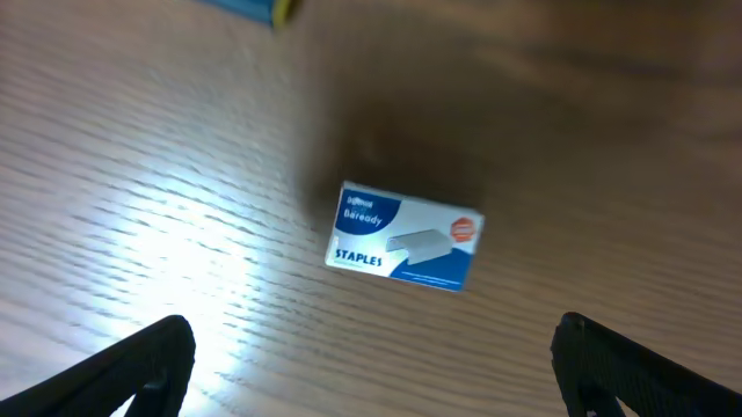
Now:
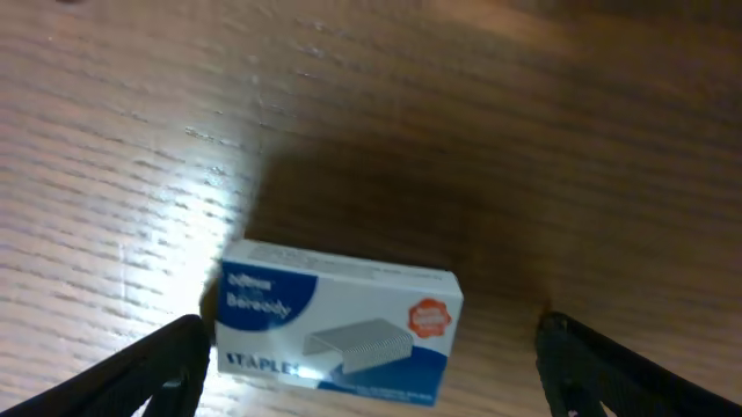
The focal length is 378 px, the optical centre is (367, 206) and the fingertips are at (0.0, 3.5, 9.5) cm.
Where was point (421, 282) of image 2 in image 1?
[458, 209]
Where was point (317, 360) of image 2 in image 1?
[393, 255]
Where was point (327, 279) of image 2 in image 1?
[406, 203]
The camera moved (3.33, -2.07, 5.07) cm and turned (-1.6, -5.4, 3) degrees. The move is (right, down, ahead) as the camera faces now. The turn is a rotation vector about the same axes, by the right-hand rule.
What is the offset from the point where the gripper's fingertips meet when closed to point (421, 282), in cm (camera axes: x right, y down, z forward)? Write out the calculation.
Same point in image 1: (458, 209)
Lens distortion: small
Without the rotation = (458, 209) rotated by (1.6, 5.4, -3) degrees = (496, 193)
Shift in y = 193 − 282 = -89 px
Pixels from centre = 193 − 206 = -13 px
Depth = (focal length × move down − pixels from centre × move ahead) / shift = (378 × (-2.07) − (-13) × 5.07) / (-89) = (-782.46 − (-65.91)) / (-89) = -716.55 / (-89) = 8.1 cm
Right of the camera = (x − centre x) × depth / focal length = (421 − 367) × 8.1 / 378 = 1.2 cm
Down from the camera = (y − centre y) × depth / focal length = (282 − 206) × 8.1 / 378 = 1.6 cm
From the fingertips = (right, down, depth) − fingertips = (1.2, 1.6, 8.1) − (0.0, 3.5, 9.5) = (1.2, -1.9, -1.4) cm
Would closing now pinch that exact spot? no
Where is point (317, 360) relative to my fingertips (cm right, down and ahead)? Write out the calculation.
Same point in image 1: (393, 255)
Lens distortion: small
Without the rotation = (393, 255) rotated by (1.6, 5.4, -3) degrees = (431, 242)
Shift in y = 242 − 360 = -118 px
Pixels from centre = 242 − 206 = 36 px
Depth = (focal length × move down − pixels from centre × move ahead) / shift = (378 × (-2.07) − 36 × 5.07) / (-118) = (-782.46 − 182.52) / (-118) = -964.98 / (-118) = 8.2 cm
Right of the camera = (x − centre x) × depth / focal length = (317 − 367) × 8.2 / 378 = -1.1 cm
Down from the camera = (y − centre y) × depth / focal length = (360 − 206) × 8.2 / 378 = 3.3 cm
From the fingertips = (right, down, depth) − fingertips = (-1.1, 3.3, 8.2) − (0.0, 3.5, 9.5) = (-1.1, -0.2, -1.3) cm
Would closing now pinch that exact spot? yes
